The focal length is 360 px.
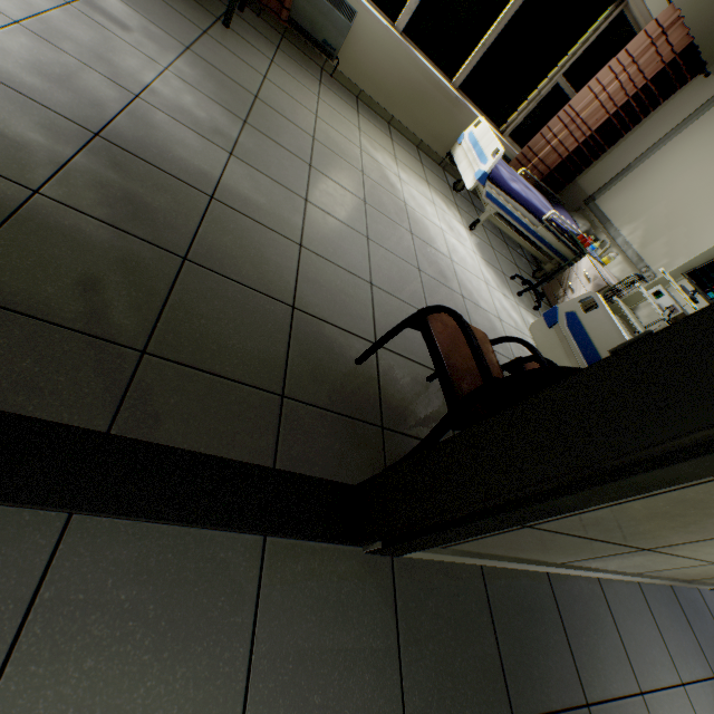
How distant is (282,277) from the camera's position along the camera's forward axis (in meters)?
1.79

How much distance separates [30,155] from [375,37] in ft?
13.6

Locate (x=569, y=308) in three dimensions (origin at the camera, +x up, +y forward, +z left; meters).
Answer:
(0.32, 2.37, -1.41)

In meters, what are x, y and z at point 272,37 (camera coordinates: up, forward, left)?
(3.34, 3.73, 0.88)

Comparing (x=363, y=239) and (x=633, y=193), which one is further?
(x=633, y=193)

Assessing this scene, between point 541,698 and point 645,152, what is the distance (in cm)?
583

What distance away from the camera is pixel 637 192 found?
4488mm

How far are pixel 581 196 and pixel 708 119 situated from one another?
1.39 metres

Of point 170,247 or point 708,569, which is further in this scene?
point 708,569

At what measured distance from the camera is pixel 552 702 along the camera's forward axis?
1.39m

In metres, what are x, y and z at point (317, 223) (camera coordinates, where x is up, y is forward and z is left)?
(0.84, 2.26, 0.25)

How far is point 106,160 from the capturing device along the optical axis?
59.8 inches

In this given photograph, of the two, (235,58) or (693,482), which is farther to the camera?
(235,58)

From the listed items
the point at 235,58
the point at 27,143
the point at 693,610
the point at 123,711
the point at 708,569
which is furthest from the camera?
the point at 235,58

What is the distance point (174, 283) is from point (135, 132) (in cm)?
93

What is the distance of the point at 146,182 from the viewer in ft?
5.21

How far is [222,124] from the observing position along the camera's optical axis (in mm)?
2225

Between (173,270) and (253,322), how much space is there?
37cm

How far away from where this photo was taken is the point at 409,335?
221cm

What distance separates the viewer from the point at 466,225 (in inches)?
168

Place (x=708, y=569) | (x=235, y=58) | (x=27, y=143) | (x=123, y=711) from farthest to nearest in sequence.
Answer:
(x=235, y=58) → (x=708, y=569) → (x=27, y=143) → (x=123, y=711)

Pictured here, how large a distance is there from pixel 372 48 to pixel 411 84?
1.94 feet

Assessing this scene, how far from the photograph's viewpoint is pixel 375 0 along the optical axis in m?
3.88
